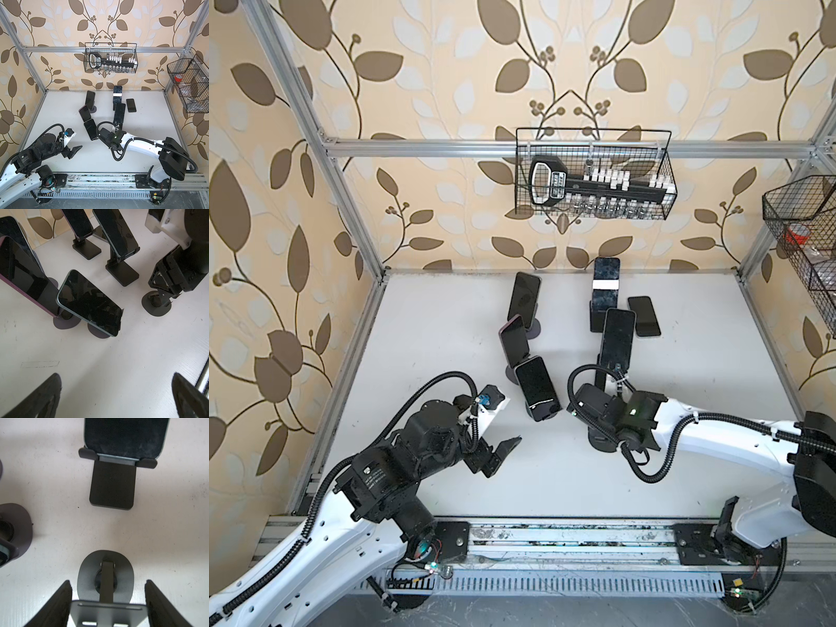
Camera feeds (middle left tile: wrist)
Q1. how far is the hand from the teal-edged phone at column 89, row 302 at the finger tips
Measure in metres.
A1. 0.155 m

